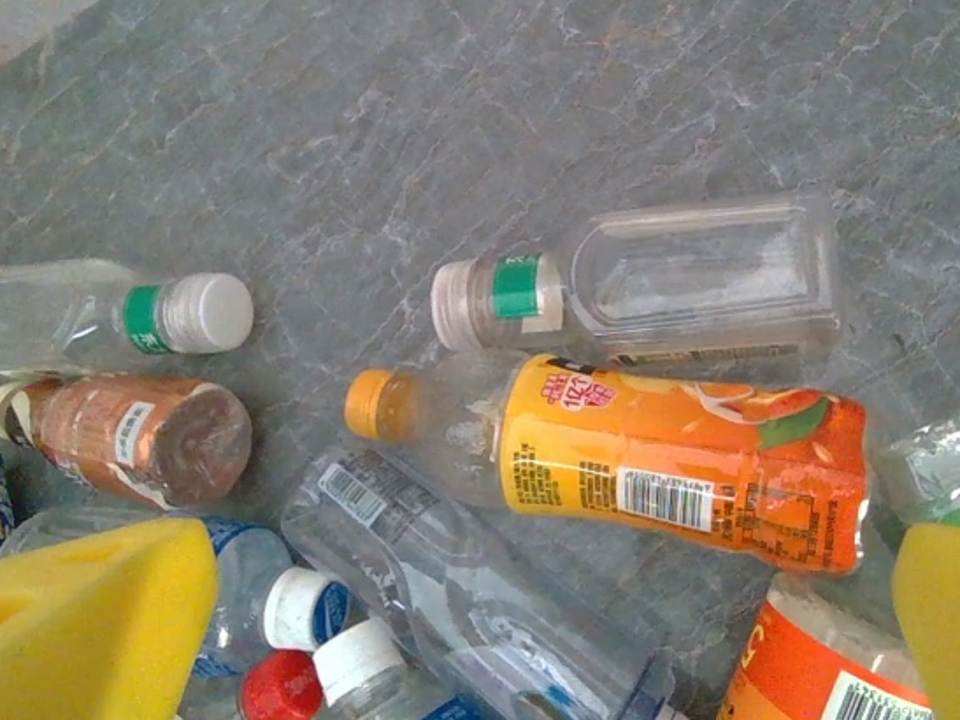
Measure the sideways offset of the orange-labelled bottle at (676, 450) from the jaws. Round it.
4 cm right

how far ahead along the gripper direction is the orange-labelled bottle at (676, 450)
Round it.
12 cm

